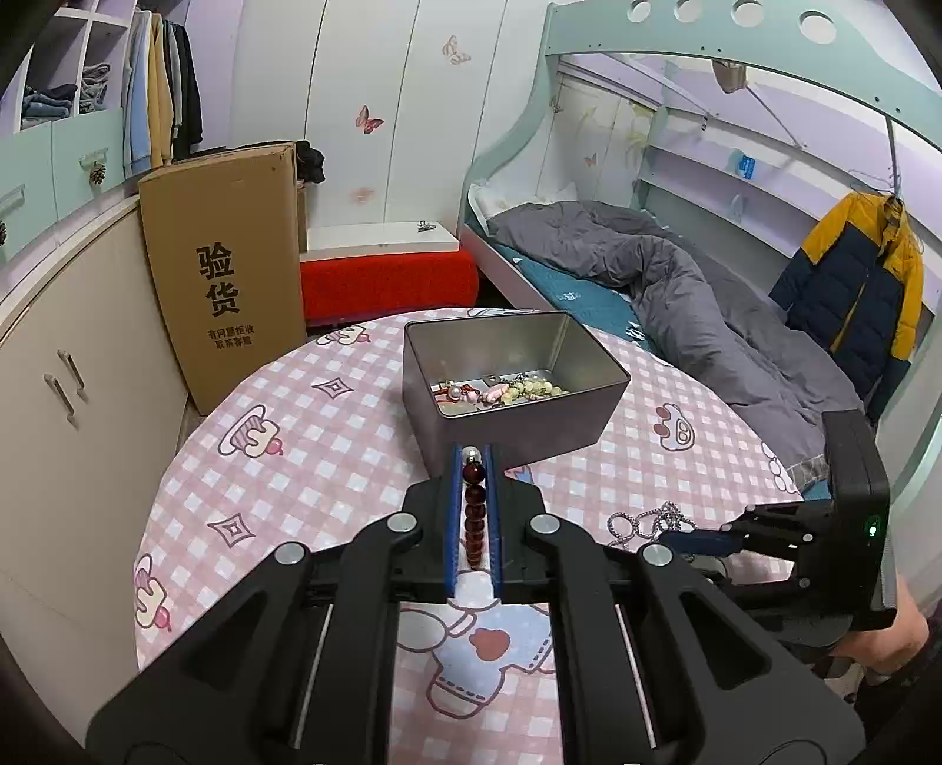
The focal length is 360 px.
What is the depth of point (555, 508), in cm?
22.8
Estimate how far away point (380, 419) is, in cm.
26.7
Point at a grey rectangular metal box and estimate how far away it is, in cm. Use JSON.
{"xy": [511, 343], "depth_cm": 30.4}
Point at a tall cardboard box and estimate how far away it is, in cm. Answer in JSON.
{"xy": [221, 216], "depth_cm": 70.0}
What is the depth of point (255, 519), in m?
0.182
